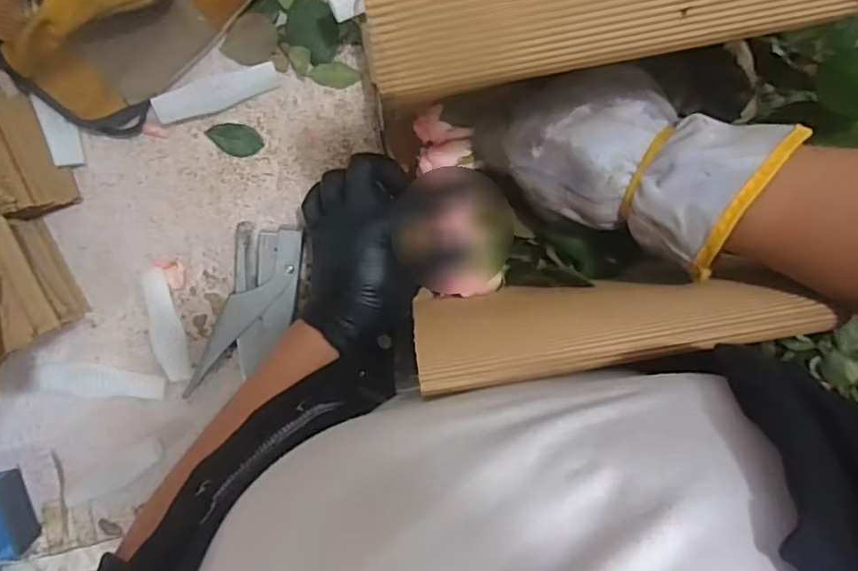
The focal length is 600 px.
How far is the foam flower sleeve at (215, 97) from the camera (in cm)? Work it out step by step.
Edges: (150, 112), (281, 75)
True span: about 10.0 cm
Span in the image = sqrt((281 - 150)^2 + (112 - 75)^2) = 136 px
Depth = focal length * true span / span in the image = 600 * 10.0 / 136 = 44.1 cm
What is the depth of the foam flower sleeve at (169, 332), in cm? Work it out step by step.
Edges: (150, 268), (179, 382)
True span: about 9.2 cm
Span in the image = sqrt((179 - 150)^2 + (382 - 268)^2) = 118 px
Depth = focal length * true span / span in the image = 600 * 9.2 / 118 = 46.8 cm
